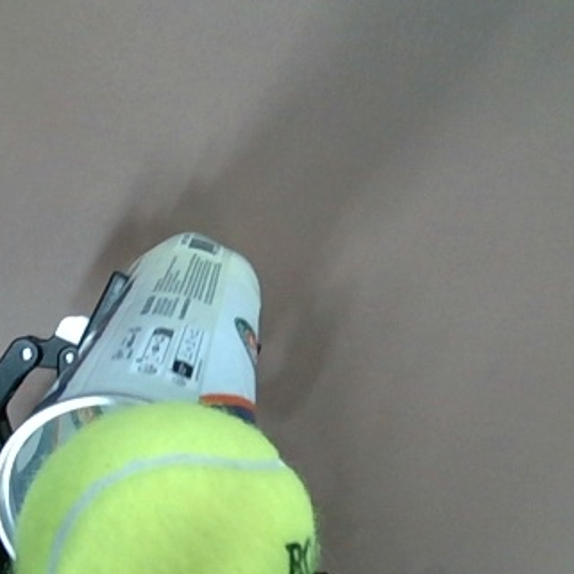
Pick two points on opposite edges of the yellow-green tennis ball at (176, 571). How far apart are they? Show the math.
Actual size ≈ 5.6 cm
Endpoints: (16, 571), (312, 571)
Apparent size = 312 - 16 = 296 px
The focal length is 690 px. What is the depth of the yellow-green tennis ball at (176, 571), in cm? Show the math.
Distance from the camera = focal length * actual size / apparent size = 690 * 5.6 / 296 = 13.1 cm
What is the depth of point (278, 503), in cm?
13.2
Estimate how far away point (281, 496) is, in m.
0.133
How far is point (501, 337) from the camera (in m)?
0.390
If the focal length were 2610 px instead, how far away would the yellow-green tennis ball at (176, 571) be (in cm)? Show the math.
Distance from the camera = focal length * actual size / apparent size = 2610 * 5.6 / 296 = 49.4 cm
